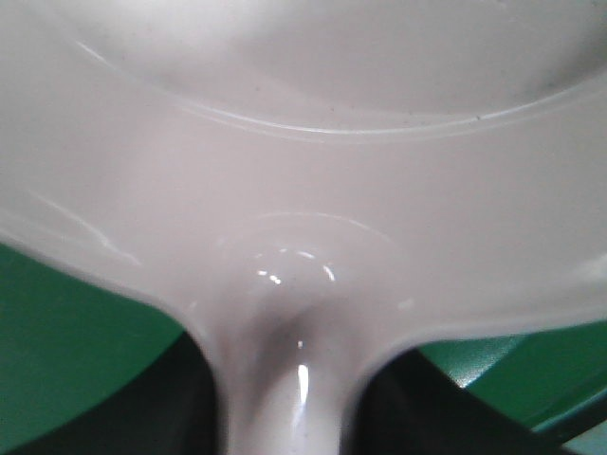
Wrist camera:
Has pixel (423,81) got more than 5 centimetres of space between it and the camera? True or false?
True
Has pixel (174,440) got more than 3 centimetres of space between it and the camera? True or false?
True
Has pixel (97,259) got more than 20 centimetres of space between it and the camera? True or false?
False
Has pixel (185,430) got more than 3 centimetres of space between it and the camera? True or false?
True
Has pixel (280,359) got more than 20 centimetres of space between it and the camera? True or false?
False
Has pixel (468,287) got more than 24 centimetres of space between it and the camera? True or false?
False
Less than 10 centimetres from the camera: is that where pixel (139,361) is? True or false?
False
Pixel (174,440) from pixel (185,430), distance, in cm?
0.3 centimetres
